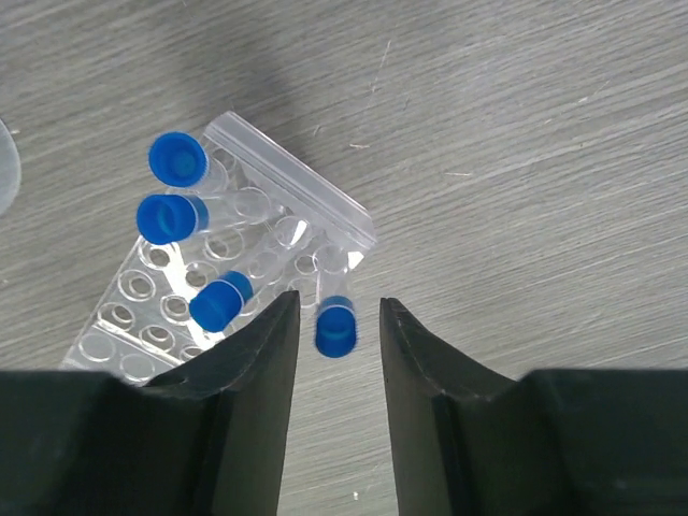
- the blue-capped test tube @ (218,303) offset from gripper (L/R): left by 0.03 m
